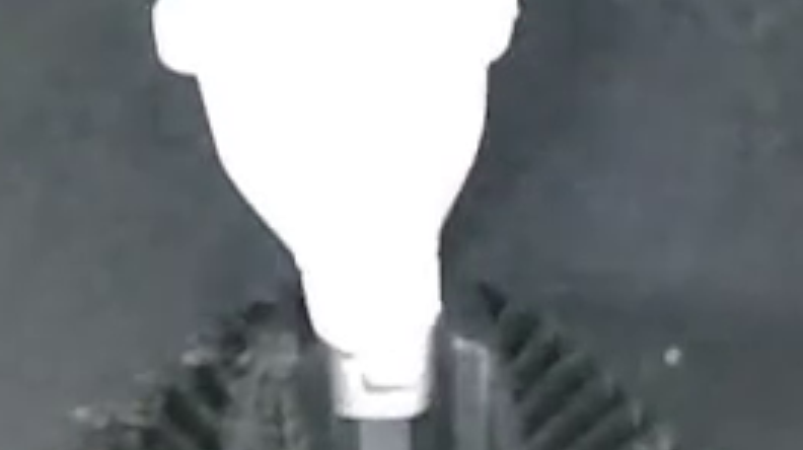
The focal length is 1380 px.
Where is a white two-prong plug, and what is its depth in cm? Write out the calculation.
Pixel: (339, 56)
Edges: (157, 41), (485, 112)
Size in the image = √((485 − 157)² + (112 − 41)²) = 336 px
Physical size ≈ 2.7 cm
Distance = focal length × physical size / size in the image = 1380 × 2.7 / 336 = 11.1 cm
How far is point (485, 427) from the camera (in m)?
0.114
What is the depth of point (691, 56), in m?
0.112
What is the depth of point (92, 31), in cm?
11.5
